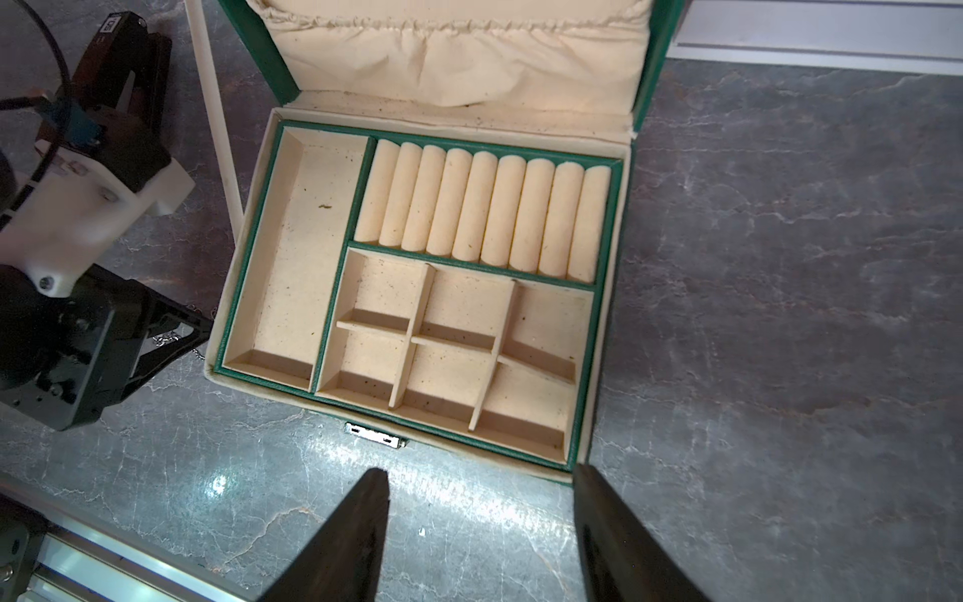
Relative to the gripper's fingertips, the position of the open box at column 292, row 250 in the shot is higher.
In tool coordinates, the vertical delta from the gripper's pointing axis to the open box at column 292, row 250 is 1.1cm up.
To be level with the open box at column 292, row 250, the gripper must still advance 15.2cm.
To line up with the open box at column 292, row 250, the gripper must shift left.
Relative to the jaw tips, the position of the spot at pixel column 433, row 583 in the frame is lower.
